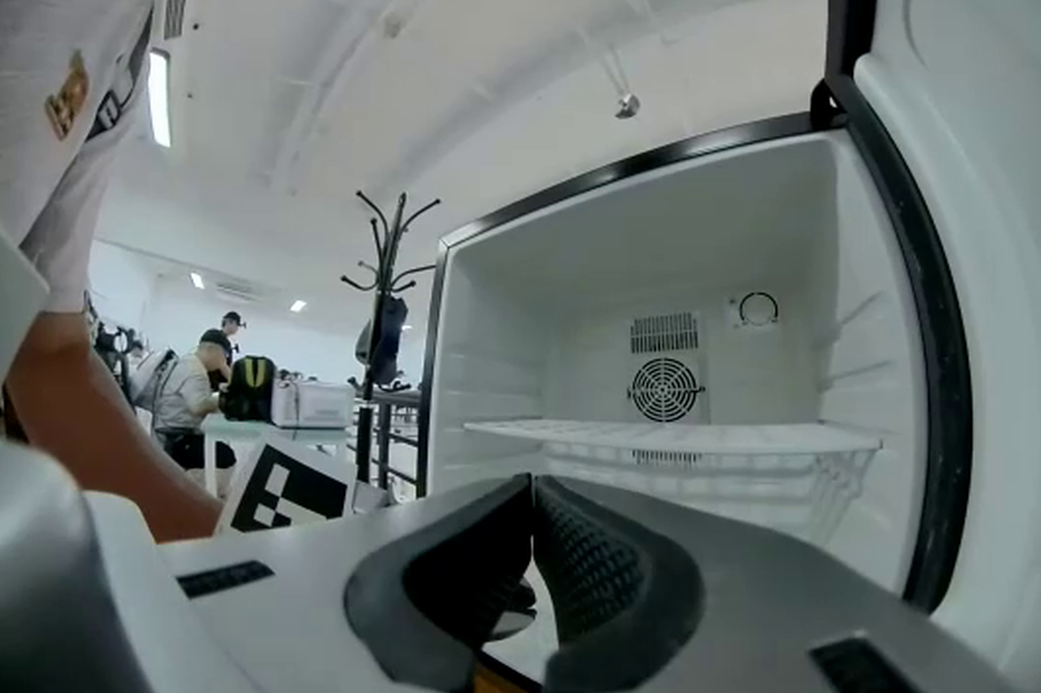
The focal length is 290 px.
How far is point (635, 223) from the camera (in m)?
0.256
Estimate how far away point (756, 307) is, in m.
0.305
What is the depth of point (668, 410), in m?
0.343
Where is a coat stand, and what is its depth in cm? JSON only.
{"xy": [385, 291], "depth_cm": 96.6}
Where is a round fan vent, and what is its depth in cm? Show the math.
Pixel: (663, 387)
Endpoints: (642, 367), (687, 413)
Span in pixels = √((687 - 642)² + (413 - 367)²) = 64 px
Actual span ≈ 8.2 cm
Distance = focal length · actual span / span in pixels = 290 · 8.2 / 64 = 37.2 cm
